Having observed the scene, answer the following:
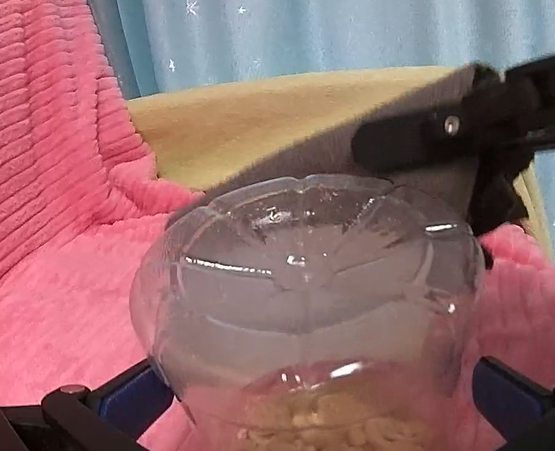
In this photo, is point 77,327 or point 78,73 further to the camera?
point 78,73

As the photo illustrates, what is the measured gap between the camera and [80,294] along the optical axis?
1.400 ft

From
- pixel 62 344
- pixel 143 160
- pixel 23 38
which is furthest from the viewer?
pixel 143 160

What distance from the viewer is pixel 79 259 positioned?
0.500m

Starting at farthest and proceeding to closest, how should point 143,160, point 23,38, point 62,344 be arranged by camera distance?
point 143,160
point 23,38
point 62,344

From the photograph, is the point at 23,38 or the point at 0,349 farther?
the point at 23,38

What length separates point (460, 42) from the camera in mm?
631

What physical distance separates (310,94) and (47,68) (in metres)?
0.341

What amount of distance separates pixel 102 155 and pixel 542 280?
534 millimetres

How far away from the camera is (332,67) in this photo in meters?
0.715

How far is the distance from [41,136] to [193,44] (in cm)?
27.7

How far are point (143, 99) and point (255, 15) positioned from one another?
21.3 centimetres

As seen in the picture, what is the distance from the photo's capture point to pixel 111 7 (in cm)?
67.1

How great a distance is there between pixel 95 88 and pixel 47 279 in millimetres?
269

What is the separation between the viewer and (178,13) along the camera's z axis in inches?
26.39

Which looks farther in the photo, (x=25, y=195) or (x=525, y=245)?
(x=25, y=195)

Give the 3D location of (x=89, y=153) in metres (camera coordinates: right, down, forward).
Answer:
(-0.245, -0.095, 0.573)

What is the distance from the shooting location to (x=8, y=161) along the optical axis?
1.607ft

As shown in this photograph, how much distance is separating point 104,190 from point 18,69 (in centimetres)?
19.8

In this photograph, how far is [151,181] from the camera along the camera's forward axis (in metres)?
0.587

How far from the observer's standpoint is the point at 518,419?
97 mm

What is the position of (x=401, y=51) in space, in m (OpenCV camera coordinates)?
(0.184, -0.270, 0.672)

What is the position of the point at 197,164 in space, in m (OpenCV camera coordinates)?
(-0.107, -0.081, 0.621)
